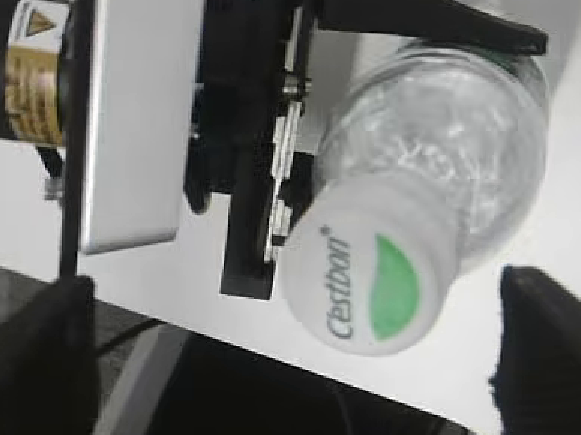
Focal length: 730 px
To center on the bottle, the arm must translate right.
To line the gripper up with the white cap, it should move 14 millimeters right and 3 millimeters up.
The approach depth from the fingertips to the white cap is about 17 millimeters.
